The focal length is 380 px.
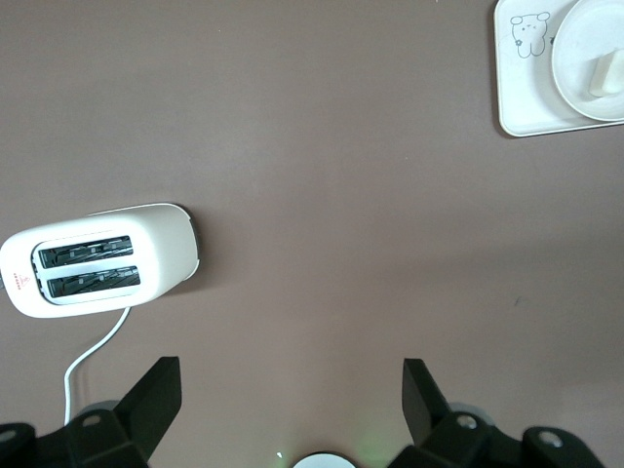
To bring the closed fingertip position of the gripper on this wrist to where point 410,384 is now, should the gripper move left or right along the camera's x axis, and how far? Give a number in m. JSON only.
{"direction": "right", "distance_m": 0.047}

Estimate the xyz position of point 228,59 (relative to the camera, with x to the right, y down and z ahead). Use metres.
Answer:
(-0.139, -0.287, 0.605)

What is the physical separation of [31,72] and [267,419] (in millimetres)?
725

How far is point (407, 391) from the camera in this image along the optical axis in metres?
0.143

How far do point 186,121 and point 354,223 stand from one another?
1.072 ft

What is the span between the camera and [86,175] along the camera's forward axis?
64.1cm

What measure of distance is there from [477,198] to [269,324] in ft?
1.374

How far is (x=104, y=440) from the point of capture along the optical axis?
9.9cm

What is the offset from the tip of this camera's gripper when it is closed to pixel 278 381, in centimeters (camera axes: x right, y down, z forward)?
(-5.7, 20.2, 52.9)

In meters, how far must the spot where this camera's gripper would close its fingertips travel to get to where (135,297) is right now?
0.422

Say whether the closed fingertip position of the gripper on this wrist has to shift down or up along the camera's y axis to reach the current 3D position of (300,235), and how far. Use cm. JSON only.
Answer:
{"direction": "up", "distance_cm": 6.7}

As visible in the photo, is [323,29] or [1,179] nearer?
[323,29]

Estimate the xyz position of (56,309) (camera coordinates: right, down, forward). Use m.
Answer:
(-0.359, 0.099, 0.518)

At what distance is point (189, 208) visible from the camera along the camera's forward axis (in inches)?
25.43

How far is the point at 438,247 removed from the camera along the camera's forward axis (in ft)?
2.121

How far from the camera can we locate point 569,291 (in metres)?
0.653

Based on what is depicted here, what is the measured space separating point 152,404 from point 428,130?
59.2 centimetres

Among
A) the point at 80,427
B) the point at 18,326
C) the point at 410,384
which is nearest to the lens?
the point at 80,427

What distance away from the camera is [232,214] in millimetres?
646

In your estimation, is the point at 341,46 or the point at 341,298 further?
the point at 341,298

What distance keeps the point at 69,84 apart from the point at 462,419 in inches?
29.30

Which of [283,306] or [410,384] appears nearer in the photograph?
[410,384]

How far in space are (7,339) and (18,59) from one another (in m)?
0.492

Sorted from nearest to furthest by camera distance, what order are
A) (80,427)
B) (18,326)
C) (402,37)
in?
(80,427) → (402,37) → (18,326)

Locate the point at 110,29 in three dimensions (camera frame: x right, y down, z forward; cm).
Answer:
(-32.9, -33.5, 60.2)

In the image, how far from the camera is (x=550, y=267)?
64.7cm

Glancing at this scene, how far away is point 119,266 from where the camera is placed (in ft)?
1.717
